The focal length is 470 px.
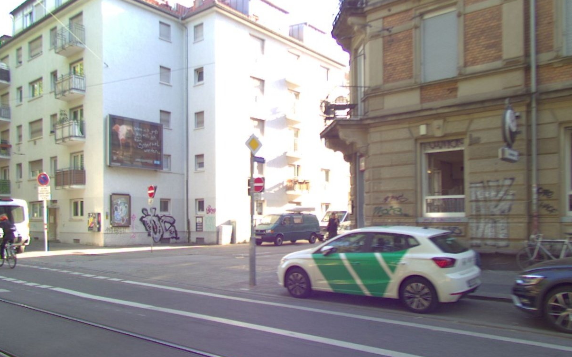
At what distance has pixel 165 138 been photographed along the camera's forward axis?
97.2ft

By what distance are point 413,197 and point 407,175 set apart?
0.66 metres

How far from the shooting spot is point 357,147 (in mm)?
16064

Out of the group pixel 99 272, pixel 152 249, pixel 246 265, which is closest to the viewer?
pixel 99 272

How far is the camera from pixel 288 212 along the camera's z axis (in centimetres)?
2875

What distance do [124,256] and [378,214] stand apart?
11.6 meters

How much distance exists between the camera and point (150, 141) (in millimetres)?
28283

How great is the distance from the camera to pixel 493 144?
44.2 ft

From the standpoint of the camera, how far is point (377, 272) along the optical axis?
8.64 meters

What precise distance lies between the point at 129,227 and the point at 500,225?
2034 centimetres

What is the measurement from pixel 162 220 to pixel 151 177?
2.67 m

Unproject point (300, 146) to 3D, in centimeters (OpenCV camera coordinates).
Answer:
(106, -234, 3619)

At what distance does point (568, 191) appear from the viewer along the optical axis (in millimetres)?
12714

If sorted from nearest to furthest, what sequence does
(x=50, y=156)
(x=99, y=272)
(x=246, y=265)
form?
(x=99, y=272) < (x=246, y=265) < (x=50, y=156)

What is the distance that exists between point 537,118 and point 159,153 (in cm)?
2126

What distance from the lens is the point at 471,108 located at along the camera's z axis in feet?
45.3

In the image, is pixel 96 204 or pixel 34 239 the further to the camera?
pixel 34 239

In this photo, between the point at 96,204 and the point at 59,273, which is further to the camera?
the point at 96,204

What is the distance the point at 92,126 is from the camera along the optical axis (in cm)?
2692

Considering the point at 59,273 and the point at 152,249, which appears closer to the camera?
the point at 59,273

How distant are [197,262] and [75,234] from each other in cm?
1367

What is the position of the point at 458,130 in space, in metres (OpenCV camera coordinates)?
(4.93, -1.31, 14.05)

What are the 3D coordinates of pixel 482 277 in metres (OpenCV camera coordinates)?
(3.56, 1.77, 8.74)
